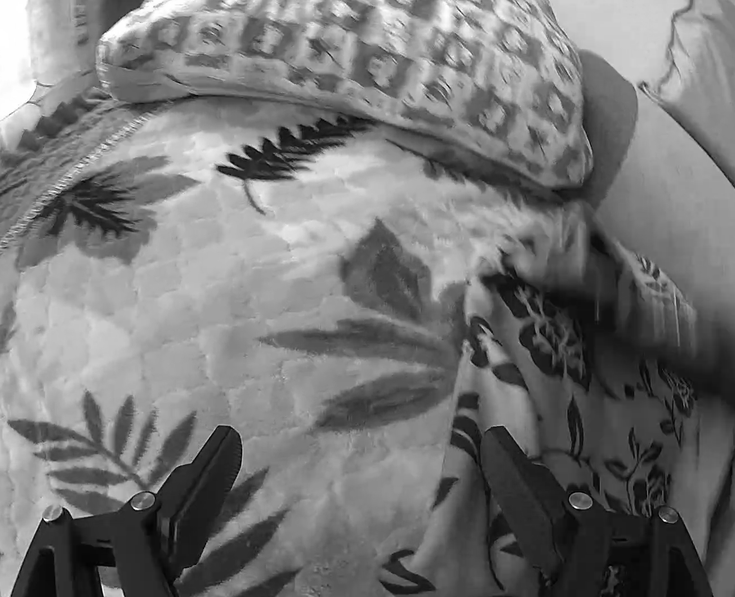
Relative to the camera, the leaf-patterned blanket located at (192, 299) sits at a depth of 163 millimeters.
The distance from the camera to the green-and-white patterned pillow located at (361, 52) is 221 millimeters.
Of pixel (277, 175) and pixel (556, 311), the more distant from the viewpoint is pixel (277, 175).
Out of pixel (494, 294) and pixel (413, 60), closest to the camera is pixel (494, 294).
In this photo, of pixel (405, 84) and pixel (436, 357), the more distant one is pixel (405, 84).
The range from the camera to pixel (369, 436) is 146 millimeters.
